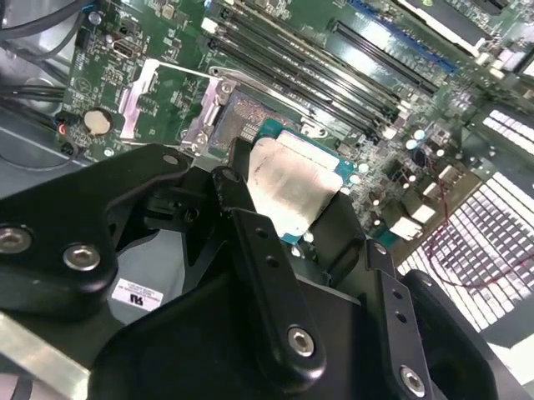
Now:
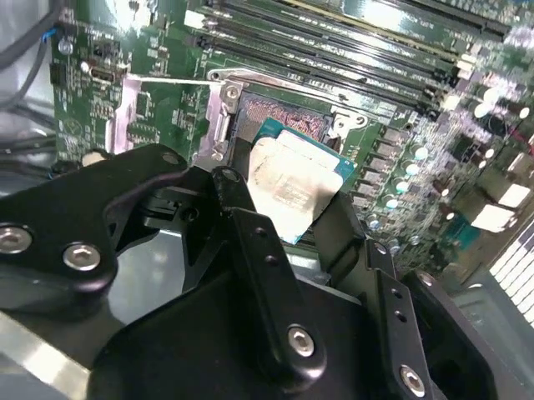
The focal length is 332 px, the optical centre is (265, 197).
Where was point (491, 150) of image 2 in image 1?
[414, 176]
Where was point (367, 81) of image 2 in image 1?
[332, 103]
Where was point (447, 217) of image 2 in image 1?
[375, 223]
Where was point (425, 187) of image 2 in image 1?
[363, 196]
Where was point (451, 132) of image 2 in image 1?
[389, 156]
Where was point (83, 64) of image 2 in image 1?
[108, 36]
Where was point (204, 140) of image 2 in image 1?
[195, 121]
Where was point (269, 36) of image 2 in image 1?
[265, 51]
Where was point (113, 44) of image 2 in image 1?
[136, 26]
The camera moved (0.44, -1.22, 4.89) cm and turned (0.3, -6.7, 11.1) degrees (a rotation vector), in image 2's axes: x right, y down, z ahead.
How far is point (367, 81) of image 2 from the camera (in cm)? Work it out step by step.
Same point in image 1: (332, 103)
Lens distortion: small
Without the rotation = (332, 103) rotated by (-0.3, 6.7, -11.1) degrees = (353, 87)
Disparity in x = 353 - 367 = -14 px
Pixels from centre = 353 - 265 = 88 px
Depth = (focal length * move right - pixels from centre * move ahead) / disparity = (332 * 0.44 - 88 * 4.89) / (-14) = (146.08 - 430.32) / (-14) = -284.24 / (-14) = 20.3 cm
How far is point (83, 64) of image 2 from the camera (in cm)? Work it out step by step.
Same point in image 1: (108, 36)
Lens distortion: small
Without the rotation = (108, 36) rotated by (-0.3, 6.7, -11.1) degrees = (127, 74)
Disparity in x = 127 - 83 = 44 px
Pixels from centre = 127 - 265 = -138 px
Depth = (focal length * move right - pixels from centre * move ahead) / disparity = (332 * 0.44 - (-138) * 4.89) / 44 = (146.08 - (-674.82)) / 44 = 820.9 / 44 = 18.7 cm
